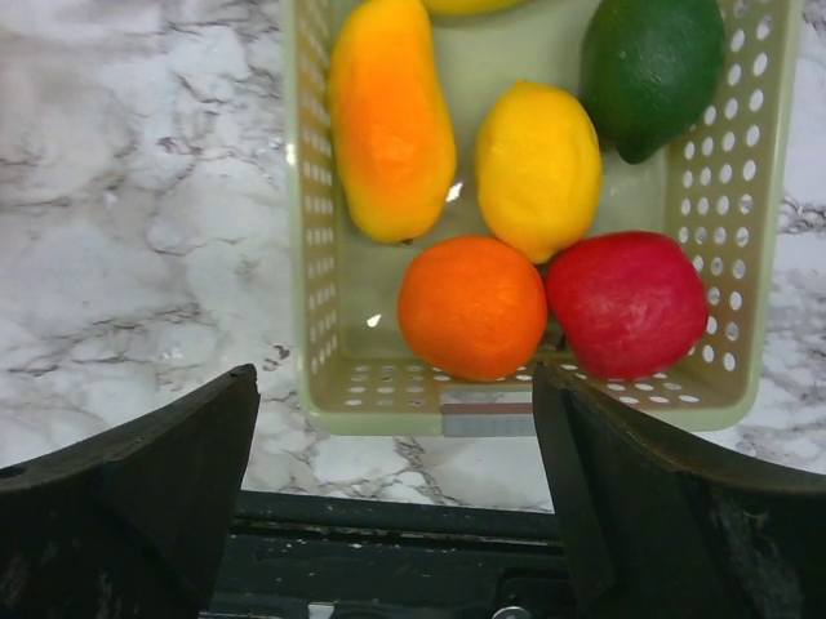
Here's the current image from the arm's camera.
Prompt: What's the camera depth reading for the red fruit at (626, 293), in cm?
Response: 23.1 cm.

Prompt: Does the width of the red fruit at (626, 293) exceed 3 cm? True or false?
Response: True.

Prompt: What's the orange at (471, 297)'s width, in cm?
Response: 7.2 cm.

Prompt: Estimate the real-world distance between the red fruit at (626, 293) and the orange at (471, 297). [cm]
Response: 7.1 cm.

Prompt: What distance separates the basket at (710, 190) from the camera, in cm?
Response: 25.2 cm.

